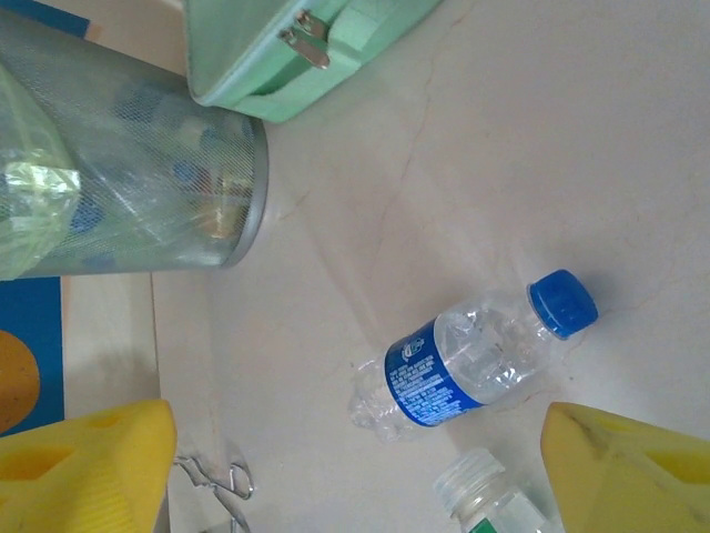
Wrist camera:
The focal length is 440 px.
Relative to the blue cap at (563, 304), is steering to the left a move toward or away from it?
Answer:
away from
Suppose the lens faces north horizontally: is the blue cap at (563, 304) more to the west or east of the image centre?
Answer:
east
